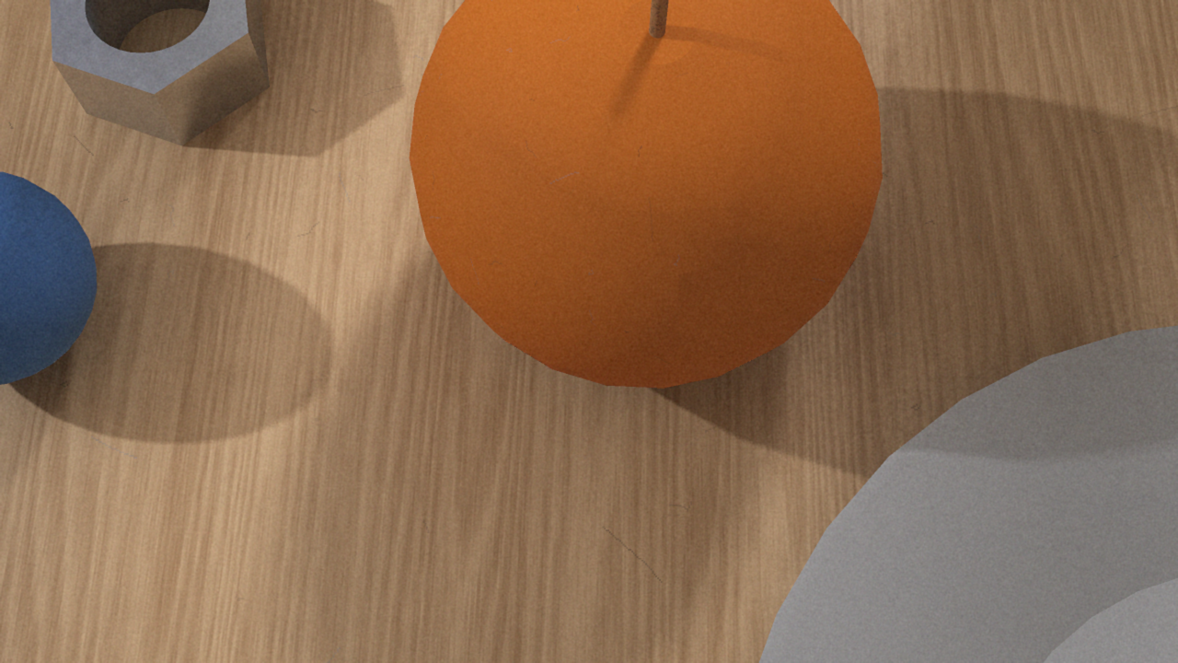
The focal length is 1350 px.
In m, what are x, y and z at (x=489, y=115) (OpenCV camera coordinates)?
(-0.015, -0.033, 0.207)

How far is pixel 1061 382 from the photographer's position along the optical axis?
0.246 meters

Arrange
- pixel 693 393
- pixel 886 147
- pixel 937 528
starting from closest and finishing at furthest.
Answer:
pixel 937 528
pixel 693 393
pixel 886 147

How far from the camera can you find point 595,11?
0.674ft

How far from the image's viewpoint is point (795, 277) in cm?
21.3

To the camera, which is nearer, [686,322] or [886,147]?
[686,322]

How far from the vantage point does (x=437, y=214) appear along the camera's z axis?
8.68 inches

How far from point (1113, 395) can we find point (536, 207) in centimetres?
11.6

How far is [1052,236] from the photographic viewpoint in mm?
275

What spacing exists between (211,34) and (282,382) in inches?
2.79

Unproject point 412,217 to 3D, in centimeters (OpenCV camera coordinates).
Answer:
(-3.6, -2.3, 27.6)

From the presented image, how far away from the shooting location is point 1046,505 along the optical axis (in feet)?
0.796

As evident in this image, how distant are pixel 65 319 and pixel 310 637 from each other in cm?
7.2

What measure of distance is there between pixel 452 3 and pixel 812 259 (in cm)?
12.1

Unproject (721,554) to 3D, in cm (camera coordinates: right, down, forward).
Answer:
(2.5, 4.2, 25.0)

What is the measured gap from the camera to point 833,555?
0.233 meters

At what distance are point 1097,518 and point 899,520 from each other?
0.124 ft

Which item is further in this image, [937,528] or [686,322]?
[937,528]

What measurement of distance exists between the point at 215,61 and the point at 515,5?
8.4cm

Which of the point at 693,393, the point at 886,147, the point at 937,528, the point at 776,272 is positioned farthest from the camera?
the point at 886,147

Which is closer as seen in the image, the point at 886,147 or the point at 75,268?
the point at 75,268

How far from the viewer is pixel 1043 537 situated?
0.242 m

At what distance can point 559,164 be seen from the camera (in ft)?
0.661
